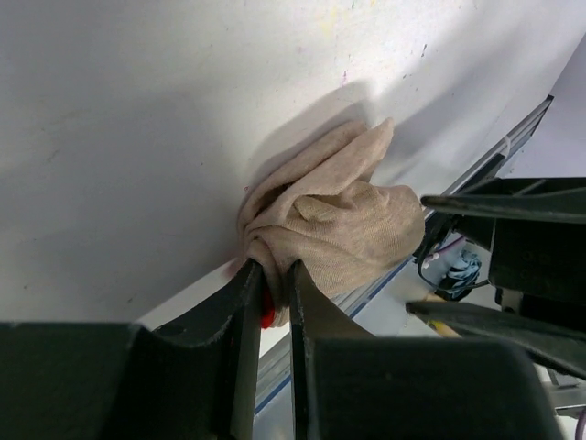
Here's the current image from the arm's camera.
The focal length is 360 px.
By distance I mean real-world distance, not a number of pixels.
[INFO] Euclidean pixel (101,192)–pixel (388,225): 12 cm
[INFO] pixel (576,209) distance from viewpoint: 14 cm
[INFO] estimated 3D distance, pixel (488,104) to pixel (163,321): 32 cm
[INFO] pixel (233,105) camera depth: 11 cm
